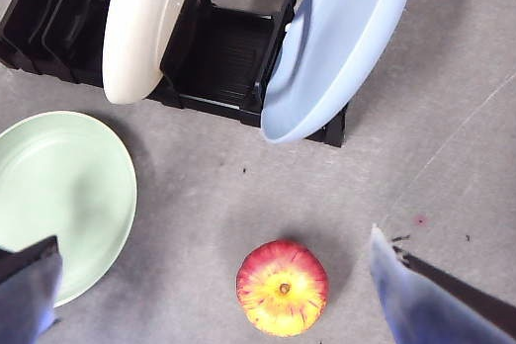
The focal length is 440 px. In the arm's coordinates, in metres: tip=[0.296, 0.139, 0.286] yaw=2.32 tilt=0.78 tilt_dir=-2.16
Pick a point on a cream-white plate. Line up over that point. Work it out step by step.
Cream-white plate: pixel (148, 11)
Going straight down, the gripper lands at: (280, 304)
Gap right in the image ≈ -0.073 m
Gap up in the image ≈ 0.183 m
Image right, in the arm's axes = (cos(yaw), sin(yaw)) = (cos(2.32), sin(2.32)) = (-0.681, 0.732)
Image up, in the arm's axes = (-sin(yaw), cos(yaw)) = (-0.732, -0.681)
Move = gap right × image right + gap up × image up = -0.073 × (-0.681, 0.732) + 0.183 × (-0.732, -0.681) = (-0.084, -0.178) m
Target = tip + move = (0.296, 0.139) + (-0.084, -0.178) = (0.212, -0.039) m
Length of the move = √((-0.084)² + (-0.178)²) = 0.197 m
Already lined up (within 0.02 m)? 0.197 ≥ 0.02, so no
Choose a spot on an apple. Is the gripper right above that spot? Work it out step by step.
Apple: pixel (282, 289)
Going straight down, the gripper lands at: (280, 304)
Gap right in the image ≈ 0.002 m
Gap up in the image ≈ 0.011 m
Image right, in the arm's axes = (cos(yaw), sin(yaw)) = (cos(2.32), sin(2.32)) = (-0.681, 0.732)
Image up, in the arm's axes = (-sin(yaw), cos(yaw)) = (-0.732, -0.681)
Move = gap right × image right + gap up × image up = 0.002 × (-0.681, 0.732) + 0.011 × (-0.732, -0.681) = (-0.009, -0.006) m
Target = tip + move = (0.296, 0.139) + (-0.009, -0.006) = (0.287, 0.133) m
Length of the move = √((-0.009)² + (-0.006)²) = 0.011 m
Lined up (within 0.02 m)? 0.011 < 0.02, so yes
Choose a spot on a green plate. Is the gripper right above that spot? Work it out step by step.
Green plate: pixel (48, 199)
Going straight down, the gripper lands at: (280, 304)
Gap right in the image ≈ -0.240 m
Gap up in the image ≈ 0.110 m
Image right, in the arm's axes = (cos(yaw), sin(yaw)) = (cos(2.32), sin(2.32)) = (-0.681, 0.732)
Image up, in the arm's axes = (-sin(yaw), cos(yaw)) = (-0.732, -0.681)
Move = gap right × image right + gap up × image up = -0.240 × (-0.681, 0.732) + 0.110 × (-0.732, -0.681) = (0.083, -0.251) m
Target = tip + move = (0.296, 0.139) + (0.083, -0.251) = (0.379, -0.112) m
Length of the move = √(0.083² + (-0.251)²) = 0.264 m
Lined up (within 0.02 m)? 0.264 ≥ 0.02, so no
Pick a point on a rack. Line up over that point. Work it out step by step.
Rack: pixel (15, 7)
Going straight down, the gripper lands at: (280, 304)
Gap right in the image ≈ -0.262 m
Gap up in the image ≈ 0.295 m
Image right, in the arm's axes = (cos(yaw), sin(yaw)) = (cos(2.32), sin(2.32)) = (-0.681, 0.732)
Image up, in the arm's axes = (-sin(yaw), cos(yaw)) = (-0.732, -0.681)
Move = gap right × image right + gap up × image up = -0.262 × (-0.681, 0.732) + 0.295 × (-0.732, -0.681) = (-0.038, -0.393) m
Target = tip + move = (0.296, 0.139) + (-0.038, -0.393) = (0.258, -0.254) m
Length of the move = √((-0.038)² + (-0.393)²) = 0.395 m
Already lined up (within 0.02 m)? 0.395 ≥ 0.02, so no
